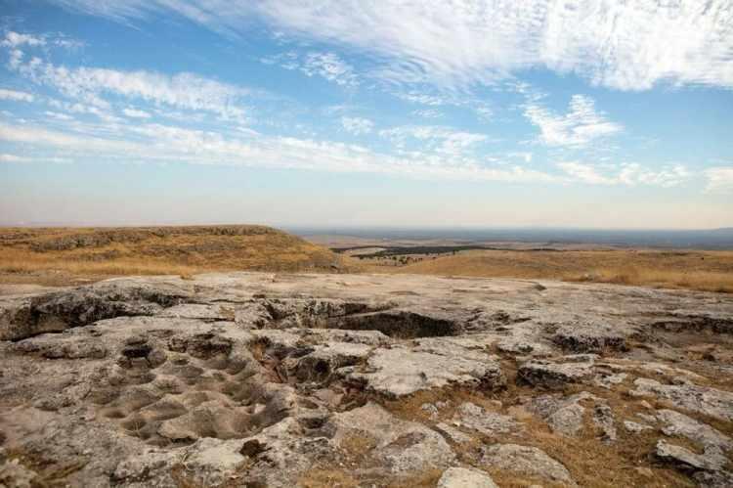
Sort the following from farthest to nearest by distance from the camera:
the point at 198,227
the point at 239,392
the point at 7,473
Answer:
the point at 198,227 > the point at 239,392 > the point at 7,473

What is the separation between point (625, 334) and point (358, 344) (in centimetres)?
577

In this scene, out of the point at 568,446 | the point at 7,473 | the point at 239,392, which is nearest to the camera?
the point at 7,473

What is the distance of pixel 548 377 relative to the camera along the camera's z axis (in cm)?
713

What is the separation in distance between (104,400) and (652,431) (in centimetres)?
726

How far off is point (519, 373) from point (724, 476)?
3129 mm

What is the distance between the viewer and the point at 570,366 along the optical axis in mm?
7488

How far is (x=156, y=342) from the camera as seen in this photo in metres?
8.08

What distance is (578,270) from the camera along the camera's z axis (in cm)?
3878

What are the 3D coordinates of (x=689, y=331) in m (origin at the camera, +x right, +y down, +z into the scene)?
(7.79, 2.10, 10.62)

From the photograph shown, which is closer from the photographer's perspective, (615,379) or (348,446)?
(348,446)

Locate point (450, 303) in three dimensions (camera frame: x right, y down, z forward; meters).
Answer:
(2.32, 1.65, 12.21)

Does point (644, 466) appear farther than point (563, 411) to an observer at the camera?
No

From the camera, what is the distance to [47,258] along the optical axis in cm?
3088

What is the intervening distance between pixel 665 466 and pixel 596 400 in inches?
58.3

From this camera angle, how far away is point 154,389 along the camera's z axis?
6.54 metres

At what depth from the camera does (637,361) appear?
316 inches

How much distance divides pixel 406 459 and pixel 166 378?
4.11 meters

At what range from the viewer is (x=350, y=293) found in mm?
13203

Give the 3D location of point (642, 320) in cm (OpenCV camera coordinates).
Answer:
(682, 188, 1088)

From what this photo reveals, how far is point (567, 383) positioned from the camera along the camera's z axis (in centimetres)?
690

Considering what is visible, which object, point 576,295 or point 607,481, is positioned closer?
point 607,481

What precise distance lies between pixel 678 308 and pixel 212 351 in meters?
12.0
